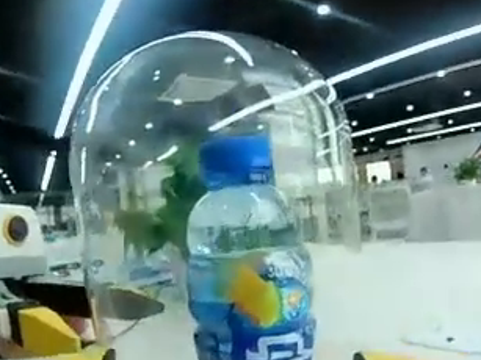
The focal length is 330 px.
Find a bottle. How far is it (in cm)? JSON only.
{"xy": [248, 257], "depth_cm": 15.4}
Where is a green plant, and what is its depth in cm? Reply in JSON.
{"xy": [470, 169], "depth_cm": 285.7}
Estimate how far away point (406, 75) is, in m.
3.94
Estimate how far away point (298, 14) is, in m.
2.92
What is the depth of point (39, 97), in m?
3.62
